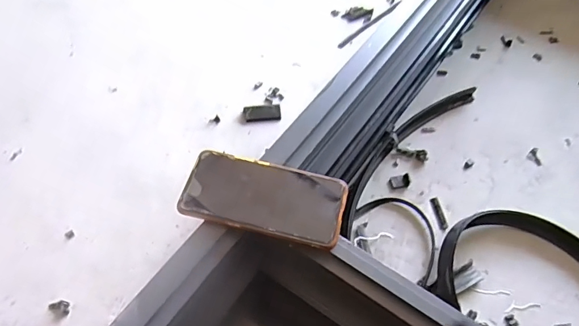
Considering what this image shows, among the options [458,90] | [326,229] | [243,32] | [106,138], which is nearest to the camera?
[326,229]

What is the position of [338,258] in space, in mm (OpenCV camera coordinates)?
(46, 91, 433)

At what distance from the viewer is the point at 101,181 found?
732mm

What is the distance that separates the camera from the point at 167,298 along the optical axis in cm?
41.0

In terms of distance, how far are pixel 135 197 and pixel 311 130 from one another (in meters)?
0.351

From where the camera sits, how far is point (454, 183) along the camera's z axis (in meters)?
0.758

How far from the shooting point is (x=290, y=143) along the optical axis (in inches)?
19.95

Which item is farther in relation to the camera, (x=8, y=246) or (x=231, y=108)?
(x=231, y=108)

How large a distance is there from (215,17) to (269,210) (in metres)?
0.655

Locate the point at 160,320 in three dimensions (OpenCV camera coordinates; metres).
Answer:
(-0.115, 0.140, 0.407)

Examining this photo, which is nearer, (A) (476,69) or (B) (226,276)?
(B) (226,276)

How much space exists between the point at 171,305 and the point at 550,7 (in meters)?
1.053

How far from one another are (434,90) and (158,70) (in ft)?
1.750

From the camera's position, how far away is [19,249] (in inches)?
26.19

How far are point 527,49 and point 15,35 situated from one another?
105.7 cm

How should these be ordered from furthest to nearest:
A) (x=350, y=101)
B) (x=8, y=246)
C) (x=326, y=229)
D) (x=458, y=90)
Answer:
1. (x=458, y=90)
2. (x=8, y=246)
3. (x=350, y=101)
4. (x=326, y=229)

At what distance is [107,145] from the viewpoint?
77.1 centimetres

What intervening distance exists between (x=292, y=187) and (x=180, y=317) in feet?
0.528

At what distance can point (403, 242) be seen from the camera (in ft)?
2.270

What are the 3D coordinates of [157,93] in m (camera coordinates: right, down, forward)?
(-0.244, -0.129, 0.843)

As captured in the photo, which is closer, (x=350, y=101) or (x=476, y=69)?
(x=350, y=101)

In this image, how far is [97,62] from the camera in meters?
0.882

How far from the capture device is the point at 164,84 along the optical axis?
854 mm
